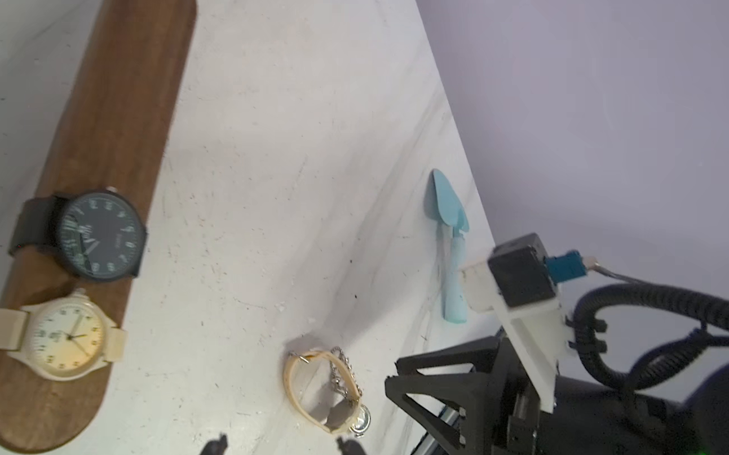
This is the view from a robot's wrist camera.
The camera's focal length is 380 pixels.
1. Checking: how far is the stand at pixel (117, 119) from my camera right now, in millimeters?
174 mm
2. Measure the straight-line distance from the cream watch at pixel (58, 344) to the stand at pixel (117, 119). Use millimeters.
106 mm
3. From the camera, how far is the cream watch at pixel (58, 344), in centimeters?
13.2 cm
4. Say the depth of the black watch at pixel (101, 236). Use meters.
0.153 m
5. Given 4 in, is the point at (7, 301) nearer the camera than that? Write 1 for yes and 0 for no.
0
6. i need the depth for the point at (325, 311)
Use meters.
0.368 m
